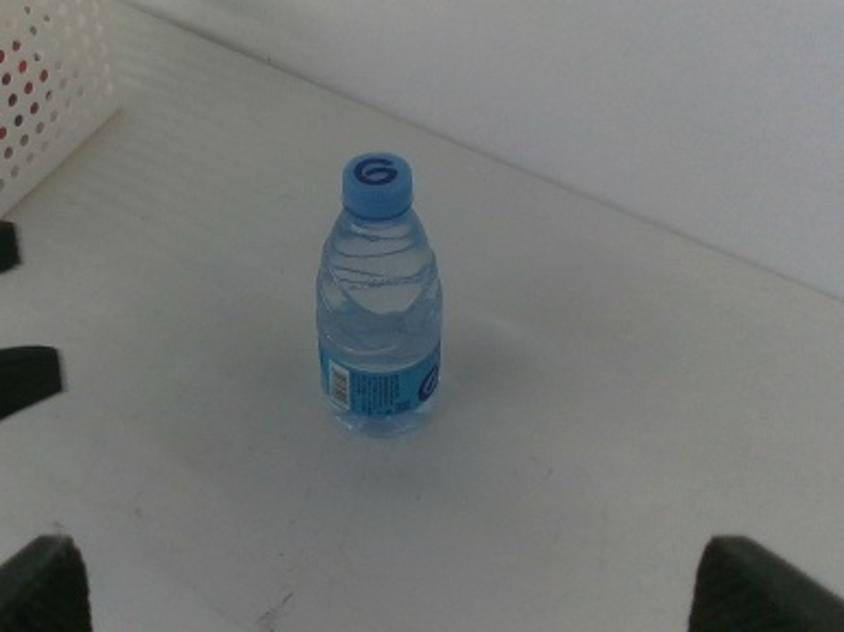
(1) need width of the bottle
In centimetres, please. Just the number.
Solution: 6.1
